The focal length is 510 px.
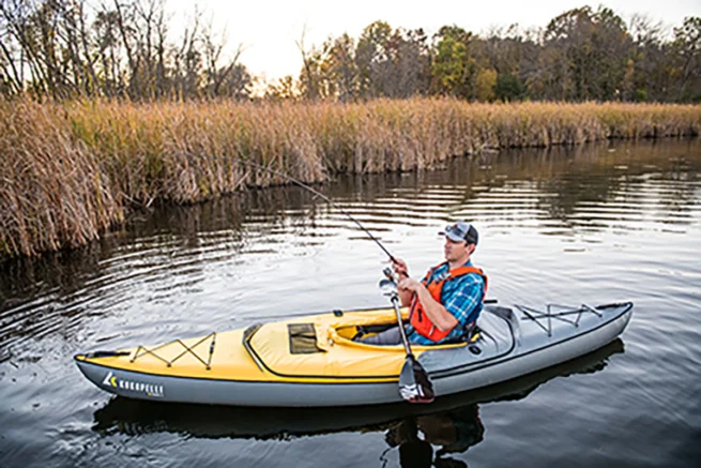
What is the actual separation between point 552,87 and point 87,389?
40.6 m

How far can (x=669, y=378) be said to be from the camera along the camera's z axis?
3.74m

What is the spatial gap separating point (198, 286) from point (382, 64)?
39.1 m

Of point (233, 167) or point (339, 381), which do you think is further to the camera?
point (233, 167)

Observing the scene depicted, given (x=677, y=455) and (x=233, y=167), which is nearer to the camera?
(x=677, y=455)

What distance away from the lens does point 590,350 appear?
164 inches

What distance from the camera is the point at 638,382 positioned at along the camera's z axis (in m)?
3.73

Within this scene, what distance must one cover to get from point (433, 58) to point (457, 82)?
161 inches

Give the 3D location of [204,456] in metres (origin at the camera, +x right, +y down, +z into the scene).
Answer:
(-0.86, 1.31, 3.01)

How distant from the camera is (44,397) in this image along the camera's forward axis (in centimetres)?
356

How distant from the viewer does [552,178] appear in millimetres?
13086

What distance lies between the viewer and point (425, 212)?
938 cm

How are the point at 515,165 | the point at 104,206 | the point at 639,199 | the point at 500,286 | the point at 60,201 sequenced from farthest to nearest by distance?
the point at 515,165 > the point at 639,199 > the point at 104,206 > the point at 60,201 > the point at 500,286

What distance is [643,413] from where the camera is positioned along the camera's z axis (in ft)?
11.0

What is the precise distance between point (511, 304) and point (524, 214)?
4.39 meters

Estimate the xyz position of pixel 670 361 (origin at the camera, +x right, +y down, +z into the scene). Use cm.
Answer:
(248, 99, 397)

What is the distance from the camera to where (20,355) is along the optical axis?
415cm

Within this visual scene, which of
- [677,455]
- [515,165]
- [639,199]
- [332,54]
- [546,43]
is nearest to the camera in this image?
[677,455]

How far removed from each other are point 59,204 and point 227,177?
4.28 m

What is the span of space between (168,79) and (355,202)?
49.5 ft

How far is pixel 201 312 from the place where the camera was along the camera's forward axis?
5055 millimetres

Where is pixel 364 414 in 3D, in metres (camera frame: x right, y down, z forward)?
(0.09, 1.22, 3.45)
